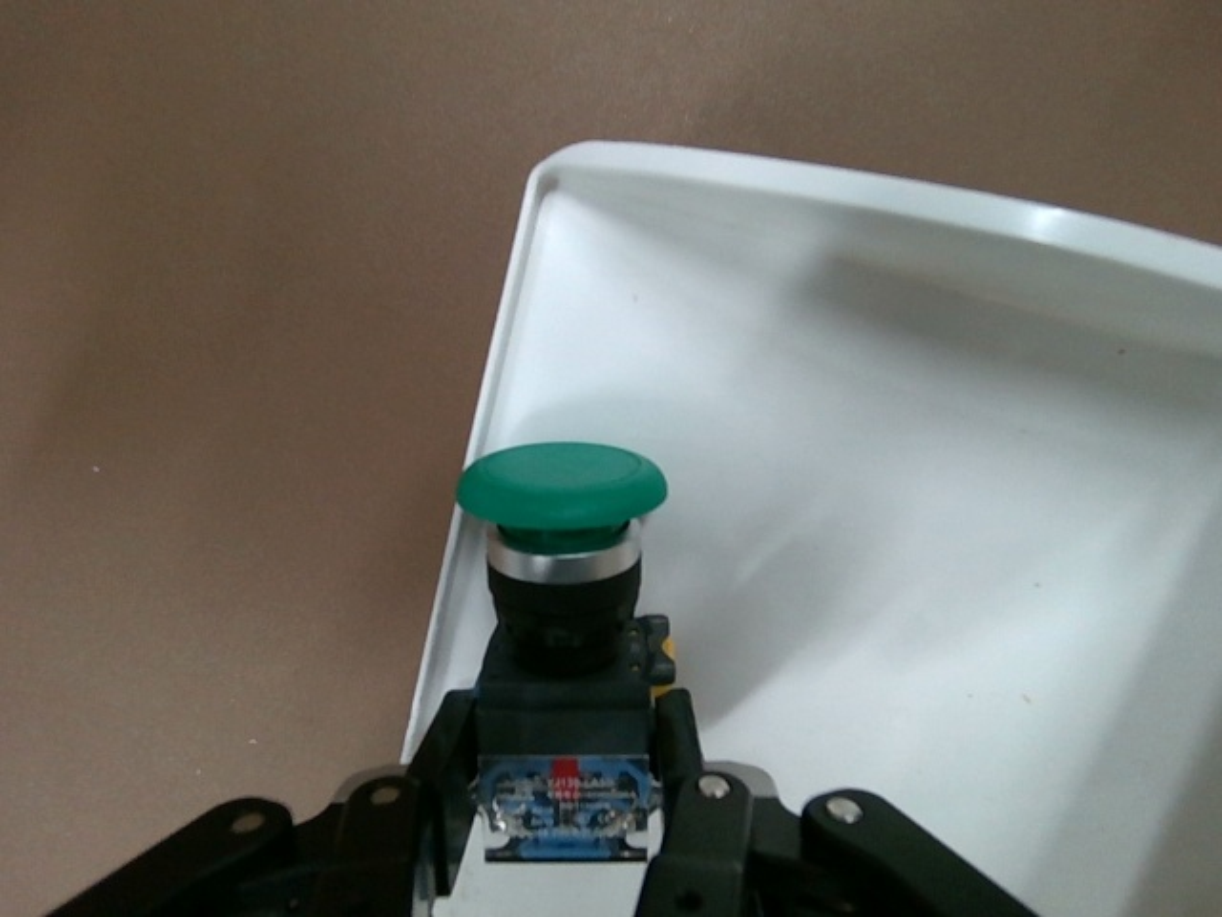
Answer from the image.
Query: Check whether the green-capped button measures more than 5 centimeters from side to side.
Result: no
